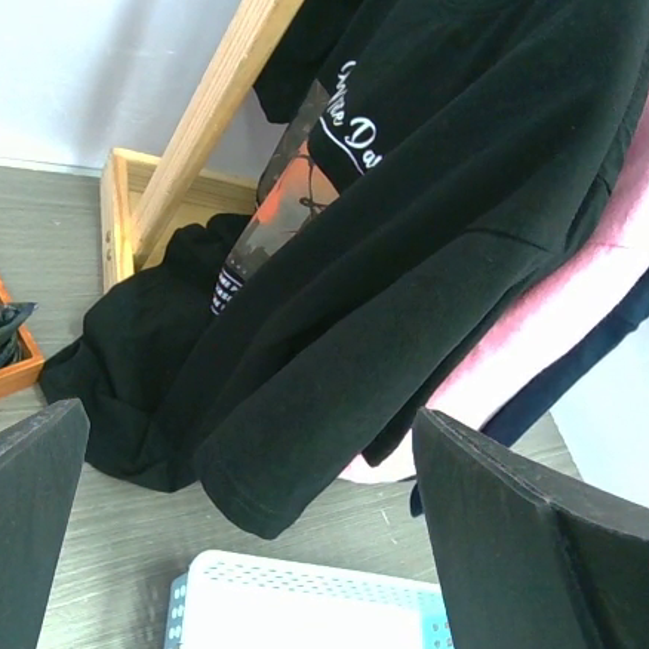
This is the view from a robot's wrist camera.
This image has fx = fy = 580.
(1) Q: how far are the fingertips from the t-shirt located at (x=468, y=142)?
Solution: The t-shirt located at (x=468, y=142) is 17.3 cm away.
